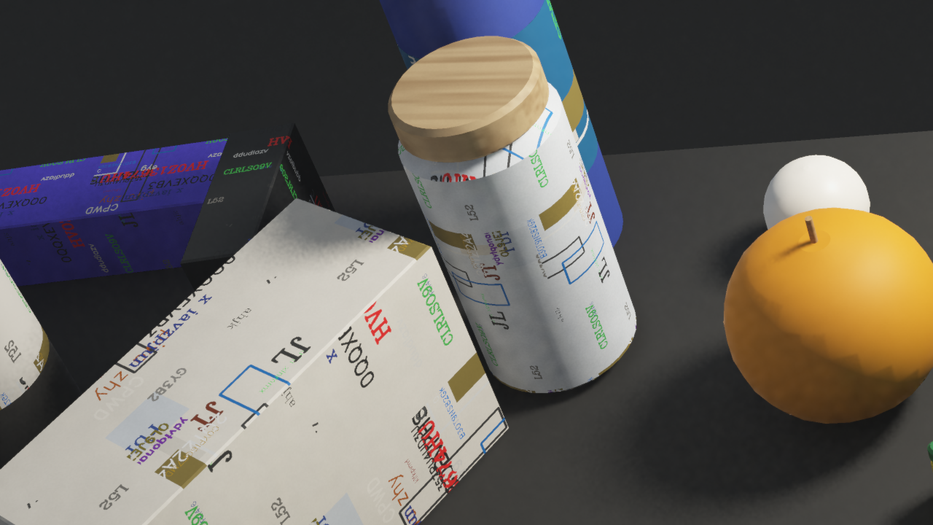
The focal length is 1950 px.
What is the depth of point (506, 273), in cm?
69.4
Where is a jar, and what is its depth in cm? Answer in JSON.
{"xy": [512, 213], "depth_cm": 67.7}
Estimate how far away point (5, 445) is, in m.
0.781
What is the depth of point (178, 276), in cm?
87.1
